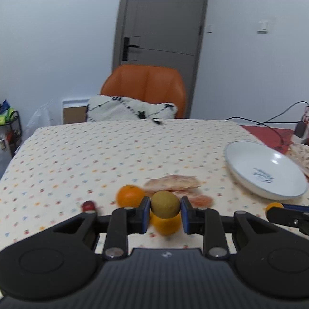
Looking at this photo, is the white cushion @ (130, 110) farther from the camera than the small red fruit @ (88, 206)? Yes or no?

yes

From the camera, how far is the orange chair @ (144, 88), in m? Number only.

0.990

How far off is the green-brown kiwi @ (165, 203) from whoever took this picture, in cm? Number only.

13.9

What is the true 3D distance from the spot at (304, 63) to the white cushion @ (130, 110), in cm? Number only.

103.6

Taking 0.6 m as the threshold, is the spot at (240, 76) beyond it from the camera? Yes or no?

yes

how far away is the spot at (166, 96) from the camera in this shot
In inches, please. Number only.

37.6

